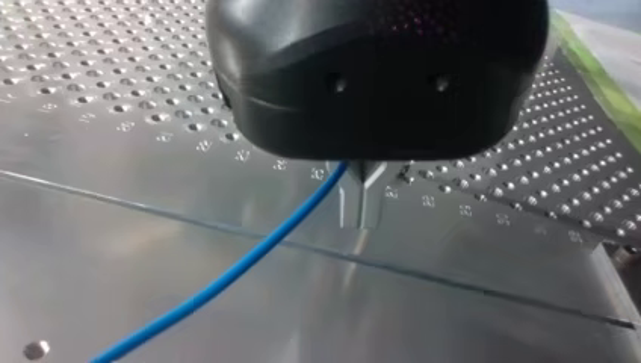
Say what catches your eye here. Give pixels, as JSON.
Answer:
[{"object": "blue cable", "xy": [229, 276]}]

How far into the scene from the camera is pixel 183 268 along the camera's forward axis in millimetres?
172

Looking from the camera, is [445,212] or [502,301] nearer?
[502,301]

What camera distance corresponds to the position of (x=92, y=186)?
195mm

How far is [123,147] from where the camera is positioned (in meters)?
0.221

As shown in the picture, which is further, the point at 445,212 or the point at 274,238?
the point at 445,212

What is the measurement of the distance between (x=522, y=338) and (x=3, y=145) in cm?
23.3

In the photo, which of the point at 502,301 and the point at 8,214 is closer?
the point at 8,214

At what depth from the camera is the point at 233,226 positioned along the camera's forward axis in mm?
195

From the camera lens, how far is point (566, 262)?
0.224 m

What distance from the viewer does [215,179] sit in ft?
0.712

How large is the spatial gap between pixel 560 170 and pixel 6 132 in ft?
1.022

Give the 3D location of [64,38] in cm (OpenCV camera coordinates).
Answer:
(-16.8, -10.1, 29.5)

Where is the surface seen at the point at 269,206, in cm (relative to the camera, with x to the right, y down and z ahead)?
(-2.6, 0.5, 21.0)

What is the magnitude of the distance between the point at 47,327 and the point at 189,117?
14.0 cm

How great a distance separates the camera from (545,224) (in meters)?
0.246

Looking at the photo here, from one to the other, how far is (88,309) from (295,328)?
68mm

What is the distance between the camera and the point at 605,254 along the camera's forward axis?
0.229m
